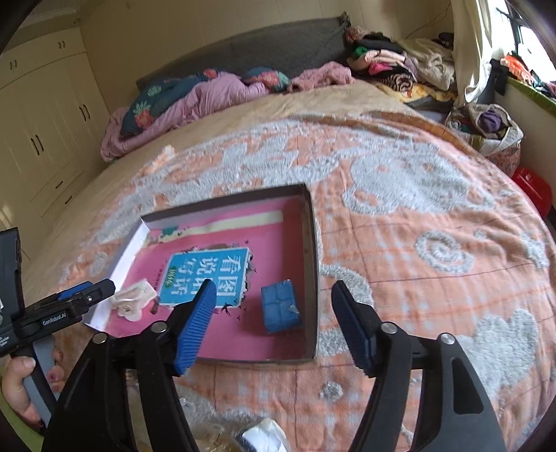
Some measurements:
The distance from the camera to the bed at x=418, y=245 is 21cm.
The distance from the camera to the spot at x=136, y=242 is 32cm.
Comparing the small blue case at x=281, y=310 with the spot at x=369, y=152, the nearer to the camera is the small blue case at x=281, y=310.
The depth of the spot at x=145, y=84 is 161cm.
